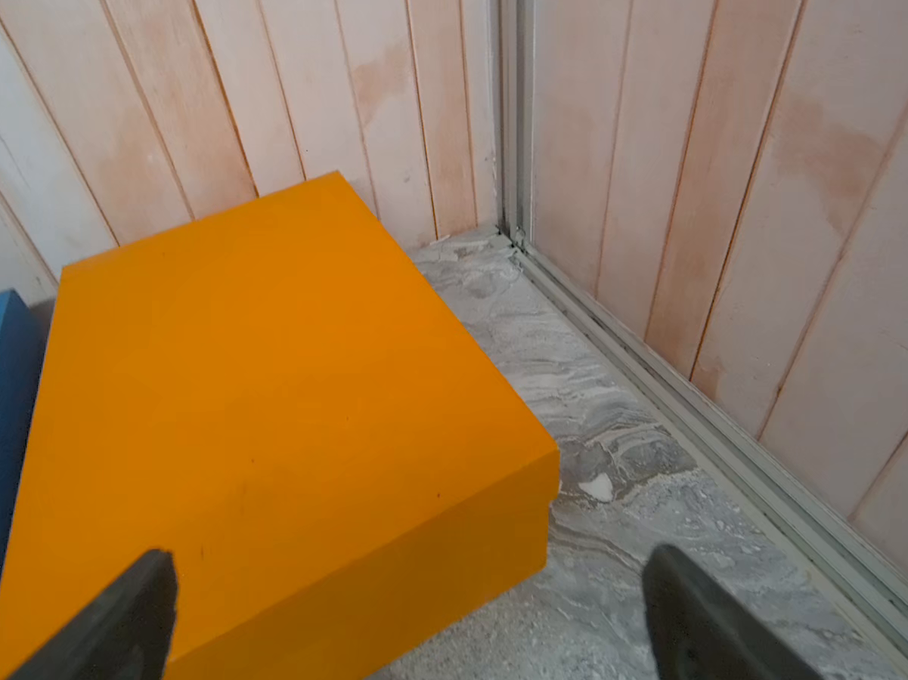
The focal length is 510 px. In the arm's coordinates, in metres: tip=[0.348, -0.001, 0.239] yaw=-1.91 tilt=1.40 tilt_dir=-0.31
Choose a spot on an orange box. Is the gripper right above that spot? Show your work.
Orange box: at (283, 425)
Going straight down, the gripper lands: below the picture
Offset right in the picture: about -0.095 m
Offset up in the picture: about 0.137 m
Picture right, in the arm's axes = (cos(yaw), sin(yaw)) = (cos(-1.91), sin(-1.91)) = (-0.333, -0.943)
Picture up, in the arm's axes = (-sin(yaw), cos(yaw)) = (0.943, -0.333)
Move = offset right * picture right + offset up * picture up = -0.095 * (-0.333, -0.943) + 0.137 * (0.943, -0.333) = (0.161, 0.044) m
New position = tip + move = (0.348, -0.001) + (0.161, 0.044) = (0.509, 0.043) m
Distance to move = sqrt(0.161^2 + 0.044^2) = 0.167 m
Lined up (within 0.02 m)? 0.167 >= 0.02, so no
